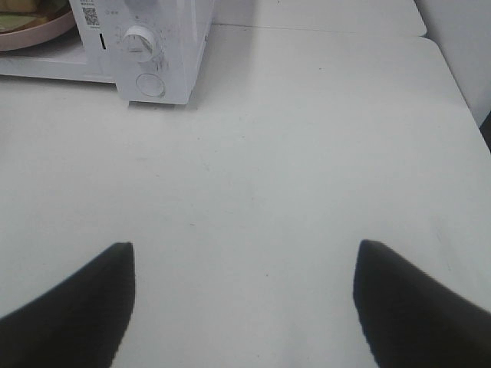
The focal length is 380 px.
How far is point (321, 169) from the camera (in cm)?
47.3
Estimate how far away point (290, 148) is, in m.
0.494
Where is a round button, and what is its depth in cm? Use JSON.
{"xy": [150, 84], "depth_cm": 49.7}
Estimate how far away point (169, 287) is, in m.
0.368
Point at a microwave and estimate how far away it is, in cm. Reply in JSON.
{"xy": [139, 45], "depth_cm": 43.8}
